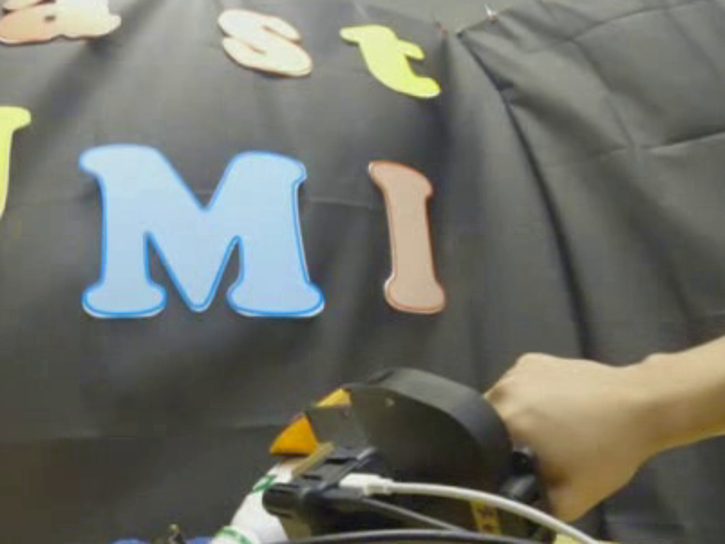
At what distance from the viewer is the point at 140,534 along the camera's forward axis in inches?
26.61

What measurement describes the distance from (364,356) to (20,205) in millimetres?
586

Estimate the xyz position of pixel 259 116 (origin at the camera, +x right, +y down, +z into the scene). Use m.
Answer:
(-0.157, -0.320, 1.018)

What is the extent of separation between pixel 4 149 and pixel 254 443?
2.092 ft

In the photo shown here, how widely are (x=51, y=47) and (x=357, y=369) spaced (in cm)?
83.4

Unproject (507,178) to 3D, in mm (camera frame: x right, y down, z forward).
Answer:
(327, -243, 1227)

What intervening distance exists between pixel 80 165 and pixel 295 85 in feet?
1.538

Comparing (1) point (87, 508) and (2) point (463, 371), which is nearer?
(1) point (87, 508)

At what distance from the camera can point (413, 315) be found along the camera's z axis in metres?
1.013

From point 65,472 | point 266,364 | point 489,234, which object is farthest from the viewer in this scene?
point 489,234

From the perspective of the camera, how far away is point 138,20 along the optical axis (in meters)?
1.015

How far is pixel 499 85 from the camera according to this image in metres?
1.381

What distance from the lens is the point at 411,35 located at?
4.489ft

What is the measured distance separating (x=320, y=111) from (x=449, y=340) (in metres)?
0.524

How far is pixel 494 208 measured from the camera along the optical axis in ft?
3.877

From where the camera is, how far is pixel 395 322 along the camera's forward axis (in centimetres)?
98.8

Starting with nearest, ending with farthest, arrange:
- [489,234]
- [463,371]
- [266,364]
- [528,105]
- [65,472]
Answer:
[65,472] < [266,364] < [463,371] < [489,234] < [528,105]

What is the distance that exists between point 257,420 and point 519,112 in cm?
103.9

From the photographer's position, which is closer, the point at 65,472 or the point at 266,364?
the point at 65,472

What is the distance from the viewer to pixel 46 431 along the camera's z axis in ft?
2.151

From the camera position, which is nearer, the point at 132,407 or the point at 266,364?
the point at 132,407

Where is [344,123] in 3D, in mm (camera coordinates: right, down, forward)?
(-10, -323, 1104)

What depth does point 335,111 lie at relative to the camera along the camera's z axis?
1110 millimetres
